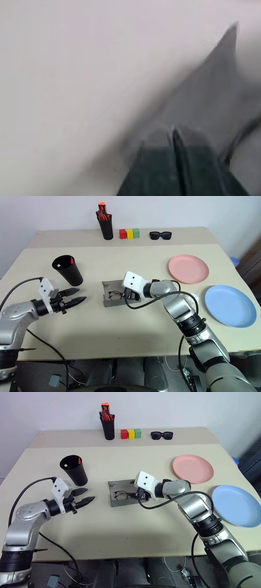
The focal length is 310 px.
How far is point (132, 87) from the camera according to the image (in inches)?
10.20

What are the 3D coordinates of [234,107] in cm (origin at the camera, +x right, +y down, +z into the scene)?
(7.9, 0.8, 23.5)

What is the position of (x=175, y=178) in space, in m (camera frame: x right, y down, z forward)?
(0.010, 0.017, 0.066)

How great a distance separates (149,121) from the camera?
226mm

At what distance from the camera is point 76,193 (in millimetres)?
187

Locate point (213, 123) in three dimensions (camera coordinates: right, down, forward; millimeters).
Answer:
(60, 19, 222)

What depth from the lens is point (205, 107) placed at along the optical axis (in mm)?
232

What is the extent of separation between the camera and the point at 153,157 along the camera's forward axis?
0.073m

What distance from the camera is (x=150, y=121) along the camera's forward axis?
22.6 centimetres

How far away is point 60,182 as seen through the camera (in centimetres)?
19.4

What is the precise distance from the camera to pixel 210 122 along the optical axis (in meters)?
0.222

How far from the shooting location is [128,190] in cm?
6.6

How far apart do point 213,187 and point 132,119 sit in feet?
0.548
